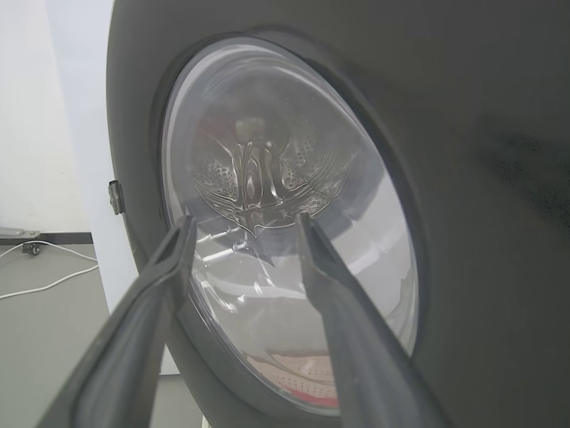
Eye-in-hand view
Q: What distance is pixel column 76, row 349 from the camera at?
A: 64.5cm.
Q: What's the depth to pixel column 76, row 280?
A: 86.3cm.
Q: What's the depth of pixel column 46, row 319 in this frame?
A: 71.7cm.
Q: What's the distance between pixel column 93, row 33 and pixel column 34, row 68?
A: 70.4cm.
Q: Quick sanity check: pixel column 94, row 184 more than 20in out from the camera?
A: No.
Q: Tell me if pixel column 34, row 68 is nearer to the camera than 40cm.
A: No.
